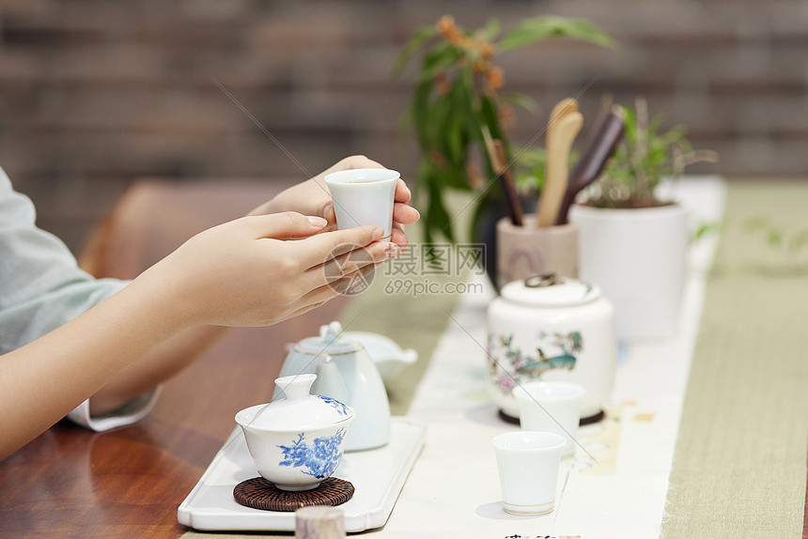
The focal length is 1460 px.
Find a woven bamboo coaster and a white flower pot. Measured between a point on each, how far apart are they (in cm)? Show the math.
Woven bamboo coaster: pixel (288, 498), depth ~ 113.4 cm
White flower pot: pixel (635, 264), depth ~ 157.3 cm
Offset across the image ~ 38.5 cm
Depth offset = 157.3 - 113.4 = 43.9 cm
Total distance = sqrt(offset across the image**2 + depth offset**2) = sqrt(38.5**2 + 43.9**2) = 58.4 cm
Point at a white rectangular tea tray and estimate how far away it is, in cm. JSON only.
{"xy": [353, 468], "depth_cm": 121.3}
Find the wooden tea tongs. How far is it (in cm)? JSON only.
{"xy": [558, 159], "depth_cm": 148.7}
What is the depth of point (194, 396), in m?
1.42
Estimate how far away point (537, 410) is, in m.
1.25
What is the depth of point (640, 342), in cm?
158.3
